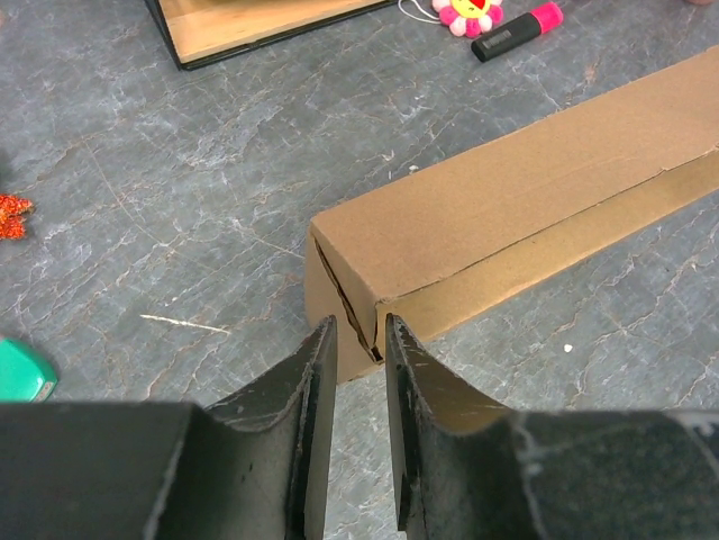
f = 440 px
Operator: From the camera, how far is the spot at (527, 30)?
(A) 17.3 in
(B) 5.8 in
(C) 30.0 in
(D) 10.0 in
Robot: A
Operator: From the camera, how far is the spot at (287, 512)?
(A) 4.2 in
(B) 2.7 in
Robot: B
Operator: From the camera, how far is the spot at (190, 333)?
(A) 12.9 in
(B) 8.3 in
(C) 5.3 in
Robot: A
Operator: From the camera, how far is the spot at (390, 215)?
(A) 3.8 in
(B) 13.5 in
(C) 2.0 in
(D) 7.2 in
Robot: D
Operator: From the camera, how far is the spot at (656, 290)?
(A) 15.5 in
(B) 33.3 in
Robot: A
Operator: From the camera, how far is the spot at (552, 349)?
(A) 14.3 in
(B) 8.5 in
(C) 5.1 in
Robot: A
